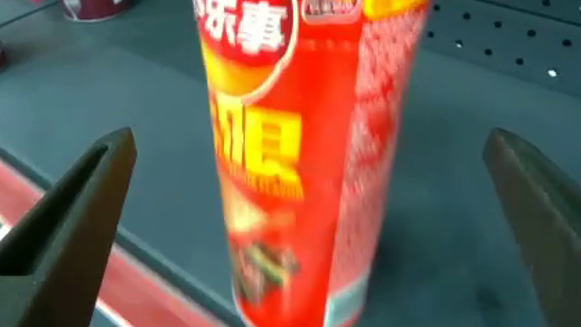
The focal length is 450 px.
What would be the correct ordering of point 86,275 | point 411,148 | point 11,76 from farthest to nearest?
point 11,76
point 411,148
point 86,275

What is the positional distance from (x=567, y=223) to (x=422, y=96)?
0.861 ft

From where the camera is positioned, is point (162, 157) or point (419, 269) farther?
point (162, 157)

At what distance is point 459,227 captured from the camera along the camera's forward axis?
9.91 inches

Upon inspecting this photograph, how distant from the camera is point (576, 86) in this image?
0.337 meters

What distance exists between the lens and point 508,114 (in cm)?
32.5

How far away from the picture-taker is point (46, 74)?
34.9 centimetres

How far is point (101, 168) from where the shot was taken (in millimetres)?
101

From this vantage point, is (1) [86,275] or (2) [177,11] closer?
(1) [86,275]

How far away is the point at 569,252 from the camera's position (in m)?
0.089

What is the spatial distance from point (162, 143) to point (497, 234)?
8.04 inches

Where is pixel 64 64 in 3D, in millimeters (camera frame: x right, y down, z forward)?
(-181, -79, 360)

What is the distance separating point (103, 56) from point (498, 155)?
338 millimetres

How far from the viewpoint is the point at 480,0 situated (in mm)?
342

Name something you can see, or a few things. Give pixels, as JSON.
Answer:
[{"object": "red can", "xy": [302, 130]}]

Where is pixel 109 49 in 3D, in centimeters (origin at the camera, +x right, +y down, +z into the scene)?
(-15.1, -9.6, 37.8)

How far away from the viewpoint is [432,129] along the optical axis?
0.313 meters

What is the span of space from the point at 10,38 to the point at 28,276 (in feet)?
1.324
